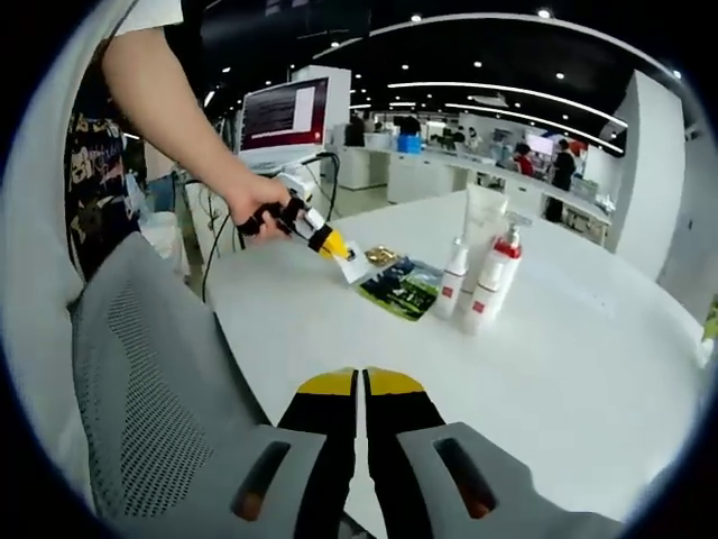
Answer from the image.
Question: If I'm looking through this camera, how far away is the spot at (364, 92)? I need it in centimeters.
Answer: approximately 455.5 cm

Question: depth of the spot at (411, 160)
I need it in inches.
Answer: approximately 105.1 in

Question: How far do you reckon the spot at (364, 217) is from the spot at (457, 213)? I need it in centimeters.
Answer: approximately 32.6 cm

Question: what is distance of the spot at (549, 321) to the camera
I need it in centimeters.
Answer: approximately 30.3 cm

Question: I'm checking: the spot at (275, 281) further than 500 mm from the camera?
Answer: no

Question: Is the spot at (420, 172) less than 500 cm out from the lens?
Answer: yes

